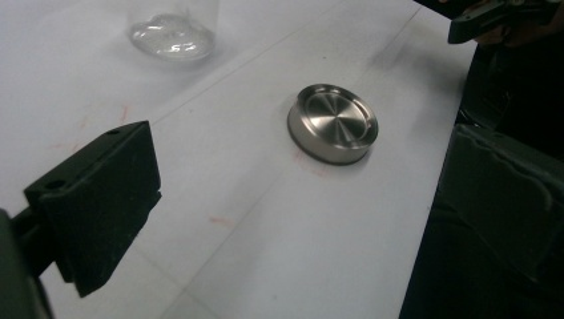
[request] Which one's further back, the spot at pixel column 362, row 257 or the lid?
[reply] The lid
